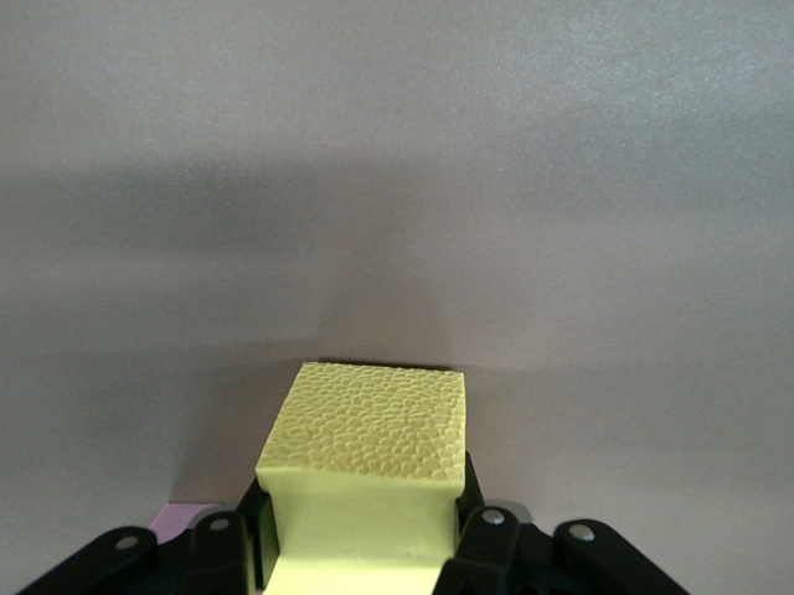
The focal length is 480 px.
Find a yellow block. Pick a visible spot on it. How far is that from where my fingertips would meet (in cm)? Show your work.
Where the fingertips would meet: pixel (368, 474), depth ≈ 16.4 cm
Yellow block: pixel (362, 464), depth ≈ 12.5 cm
Ahead = object depth - fingertip depth = 12.5 - 16.4 = -3.9 cm
Right of the fingertips ≈ 0.1 cm
Down from the fingertips ≈ -1.7 cm
Distance = √(ahead² + right² + down²) = √((-3.9)² + 0.1² + (-1.7)²) = 4.3 cm
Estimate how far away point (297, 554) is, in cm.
13.1
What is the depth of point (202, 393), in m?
0.20
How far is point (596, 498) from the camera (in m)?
0.20
